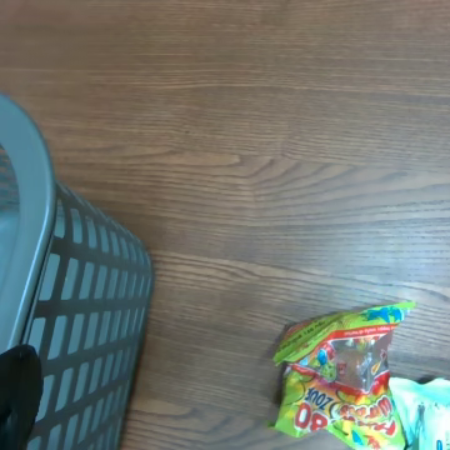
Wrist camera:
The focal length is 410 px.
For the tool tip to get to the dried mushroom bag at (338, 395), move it 8.4 cm to the right, 24.0 cm down and 20.2 cm forward.
